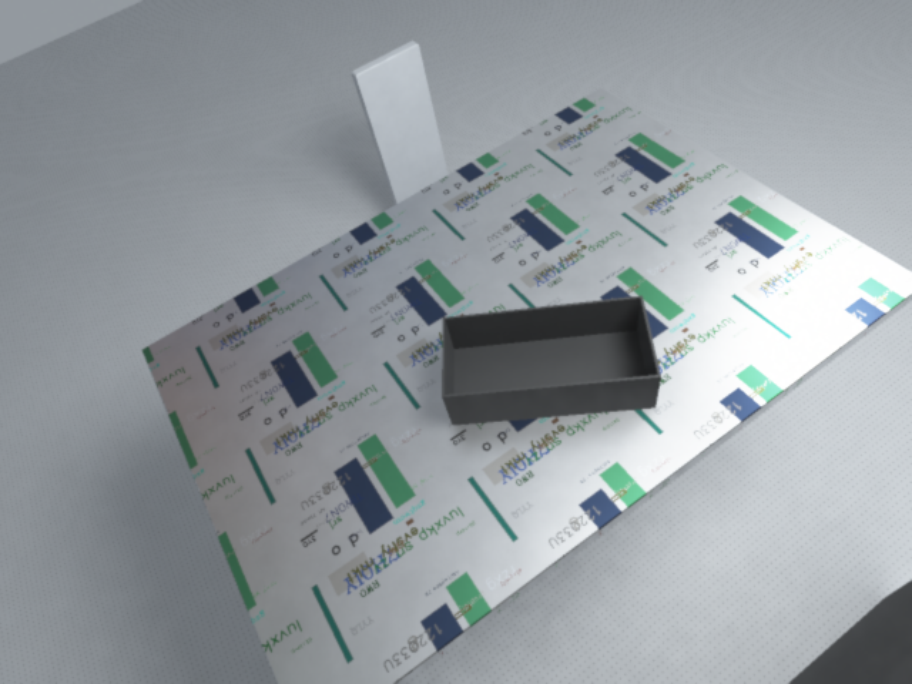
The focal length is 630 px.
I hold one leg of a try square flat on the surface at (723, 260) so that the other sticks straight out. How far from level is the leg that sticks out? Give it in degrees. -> 90
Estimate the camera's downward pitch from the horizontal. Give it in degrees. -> 53
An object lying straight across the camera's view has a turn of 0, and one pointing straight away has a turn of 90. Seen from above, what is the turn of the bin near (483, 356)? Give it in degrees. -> 0
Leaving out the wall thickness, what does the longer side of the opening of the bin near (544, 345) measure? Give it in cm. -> 28.2
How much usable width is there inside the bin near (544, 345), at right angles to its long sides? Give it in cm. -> 13.0
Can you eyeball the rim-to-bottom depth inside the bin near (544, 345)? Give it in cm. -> 7.9
